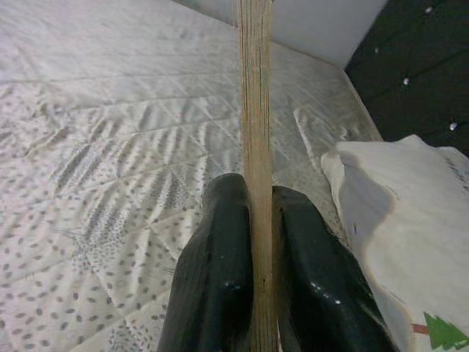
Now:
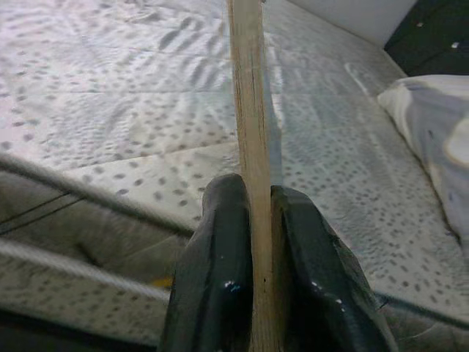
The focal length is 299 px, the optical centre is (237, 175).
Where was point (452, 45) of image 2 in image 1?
[403, 81]
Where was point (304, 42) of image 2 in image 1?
hidden
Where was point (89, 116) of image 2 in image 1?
out of view
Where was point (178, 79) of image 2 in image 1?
[71, 235]
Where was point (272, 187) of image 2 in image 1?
on the gripper
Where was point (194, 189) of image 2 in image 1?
out of view
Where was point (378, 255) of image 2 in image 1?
out of view
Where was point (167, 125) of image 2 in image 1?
[40, 325]
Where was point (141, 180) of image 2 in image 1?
out of view
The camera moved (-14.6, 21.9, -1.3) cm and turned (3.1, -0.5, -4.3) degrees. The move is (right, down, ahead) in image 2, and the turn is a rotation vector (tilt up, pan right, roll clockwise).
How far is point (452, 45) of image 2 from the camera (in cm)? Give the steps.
Same point in image 1: (403, 81)
Lens distortion: small
Corrected for the turn = (403, 81) rotated by (-3.1, 0.5, 4.3) degrees = (410, 111)
Disparity in y = 111 − 45 = 66 px
Pixels from centre = 111 − 175 = -64 px
Depth = (focal length × move down − pixels from centre × move ahead) ÷ disparity = (299 × 21.9 − (-64) × (-1.3)) ÷ 66 = (6548.1 − 83.2) ÷ 66 = 6464.9 ÷ 66 = 98.0 cm
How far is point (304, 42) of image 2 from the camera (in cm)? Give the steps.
Same point in image 1: hidden, so can't triangulate
Depth ≈ 89.3 cm
